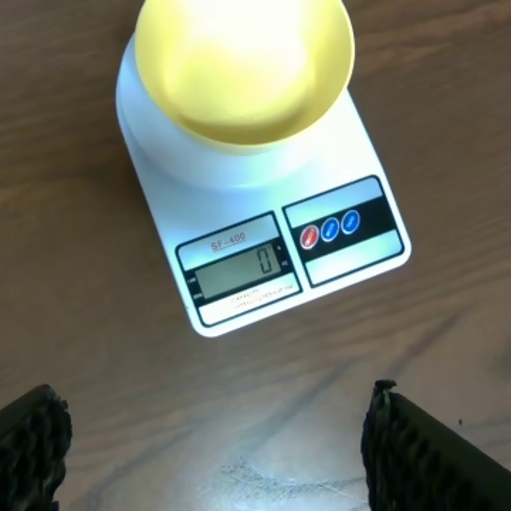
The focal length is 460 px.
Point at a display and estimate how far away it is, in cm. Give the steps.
Pixel: (234, 271)
Endpoints: (200, 284), (276, 256)
Size in pixels = √((276 - 200)² + (284 - 256)²) = 81 px
Actual size ≈ 5.1 cm
Depth = focal length × actual size / size in pixels = 460 × 5.1 / 81 = 29.0 cm
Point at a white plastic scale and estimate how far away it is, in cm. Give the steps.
Pixel: (278, 220)
Endpoints: (147, 198), (359, 118)
Size in pixels = √((359 - 147)² + (198 - 118)²) = 227 px
Actual size ≈ 15.0 cm
Depth = focal length × actual size / size in pixels = 460 × 15.0 / 227 = 30.4 cm
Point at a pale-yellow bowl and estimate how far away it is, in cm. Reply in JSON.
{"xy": [243, 58], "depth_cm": 28.6}
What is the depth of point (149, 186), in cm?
29.4
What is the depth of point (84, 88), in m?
0.331
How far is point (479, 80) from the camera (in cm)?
33.7
